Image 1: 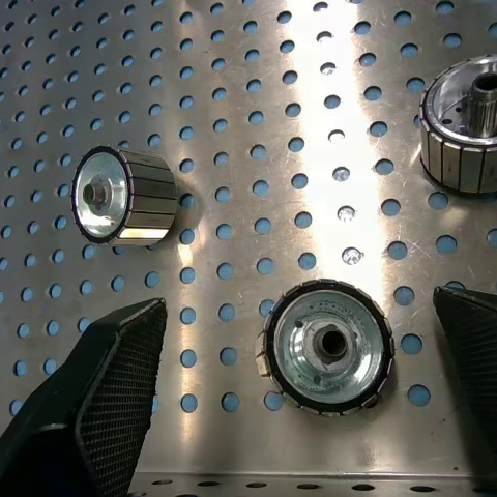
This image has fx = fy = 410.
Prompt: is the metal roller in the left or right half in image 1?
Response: left

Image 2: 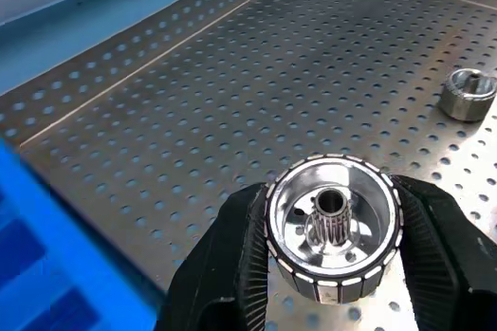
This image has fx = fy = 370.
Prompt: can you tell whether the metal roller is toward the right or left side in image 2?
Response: right

